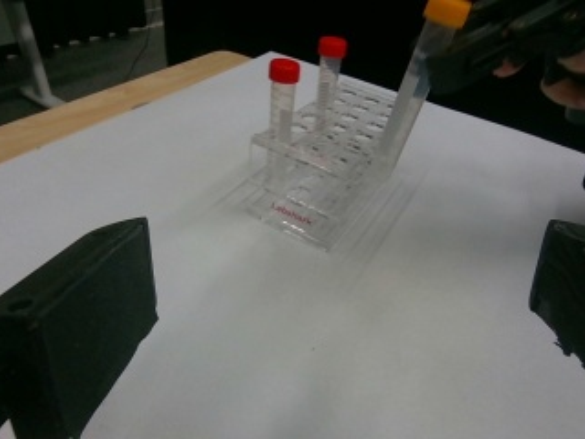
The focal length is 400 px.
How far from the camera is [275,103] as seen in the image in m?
0.276

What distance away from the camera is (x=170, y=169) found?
374 mm

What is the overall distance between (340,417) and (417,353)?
2.66 inches

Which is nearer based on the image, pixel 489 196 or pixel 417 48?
pixel 417 48

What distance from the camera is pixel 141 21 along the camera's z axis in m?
2.416

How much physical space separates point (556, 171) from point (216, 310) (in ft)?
1.378

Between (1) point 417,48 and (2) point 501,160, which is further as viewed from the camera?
(2) point 501,160

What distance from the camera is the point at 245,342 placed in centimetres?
24.5

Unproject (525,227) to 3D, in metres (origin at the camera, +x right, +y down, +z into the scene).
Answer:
(0.218, 0.008, 0.363)

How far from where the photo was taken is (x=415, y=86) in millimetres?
219

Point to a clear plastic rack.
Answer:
[320, 178]

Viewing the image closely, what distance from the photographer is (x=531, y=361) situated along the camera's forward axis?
25.4 centimetres

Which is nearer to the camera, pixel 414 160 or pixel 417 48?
pixel 417 48

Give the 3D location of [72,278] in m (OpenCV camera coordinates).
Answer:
(-0.036, 0.010, 0.065)

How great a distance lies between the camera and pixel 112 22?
2.265 metres

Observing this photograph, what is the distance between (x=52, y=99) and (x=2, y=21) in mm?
297

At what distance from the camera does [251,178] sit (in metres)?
0.377

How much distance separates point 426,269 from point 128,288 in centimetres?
26.9
